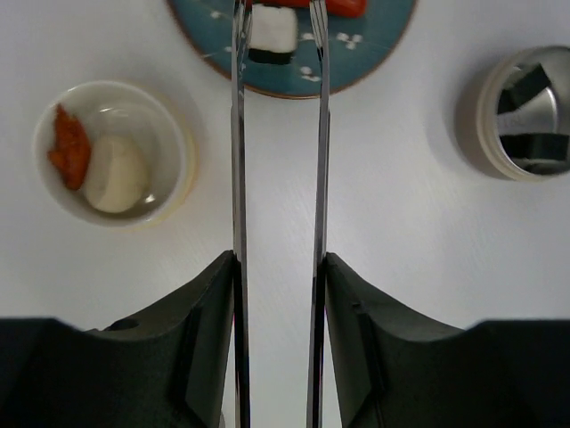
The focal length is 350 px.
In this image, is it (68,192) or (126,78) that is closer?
(68,192)

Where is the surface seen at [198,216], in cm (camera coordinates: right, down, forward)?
(-8.1, -0.1, 32.1)

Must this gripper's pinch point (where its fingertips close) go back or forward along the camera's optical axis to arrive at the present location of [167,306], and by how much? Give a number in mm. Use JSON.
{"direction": "back", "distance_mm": 60}

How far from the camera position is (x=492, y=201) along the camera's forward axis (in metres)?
0.352

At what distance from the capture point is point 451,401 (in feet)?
0.149

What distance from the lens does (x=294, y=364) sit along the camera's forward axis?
0.349 meters

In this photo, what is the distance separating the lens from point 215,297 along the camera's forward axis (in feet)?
0.335

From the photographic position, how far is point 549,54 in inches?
11.68

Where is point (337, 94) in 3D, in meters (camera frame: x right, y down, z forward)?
(0.048, -0.114, 0.322)

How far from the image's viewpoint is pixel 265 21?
27.5 cm

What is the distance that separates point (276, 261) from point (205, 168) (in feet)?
0.361

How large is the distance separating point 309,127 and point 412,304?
207 millimetres

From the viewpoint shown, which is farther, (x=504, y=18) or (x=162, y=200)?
(x=504, y=18)

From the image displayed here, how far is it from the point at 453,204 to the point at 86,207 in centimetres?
33.3

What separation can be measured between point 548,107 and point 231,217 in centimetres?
32.9

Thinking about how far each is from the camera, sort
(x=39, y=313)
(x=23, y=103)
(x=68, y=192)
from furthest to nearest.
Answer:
(x=39, y=313), (x=23, y=103), (x=68, y=192)

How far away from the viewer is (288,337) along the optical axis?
34.5cm

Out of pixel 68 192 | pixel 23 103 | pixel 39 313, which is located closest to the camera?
pixel 68 192

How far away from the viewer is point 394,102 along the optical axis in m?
0.329

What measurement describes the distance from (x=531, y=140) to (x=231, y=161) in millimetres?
266

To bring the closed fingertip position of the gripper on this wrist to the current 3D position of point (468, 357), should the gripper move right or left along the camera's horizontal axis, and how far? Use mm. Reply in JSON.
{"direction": "right", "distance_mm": 24}

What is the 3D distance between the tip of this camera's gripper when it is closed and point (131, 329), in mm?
85

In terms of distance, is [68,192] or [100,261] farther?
[100,261]

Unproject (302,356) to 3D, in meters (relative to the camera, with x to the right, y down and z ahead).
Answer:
(0.016, 0.140, 0.349)

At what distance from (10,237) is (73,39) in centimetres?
18.1

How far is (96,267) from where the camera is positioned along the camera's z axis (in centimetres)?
31.6

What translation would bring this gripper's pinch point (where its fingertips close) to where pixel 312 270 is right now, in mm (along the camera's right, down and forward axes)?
(27, 33, 190)
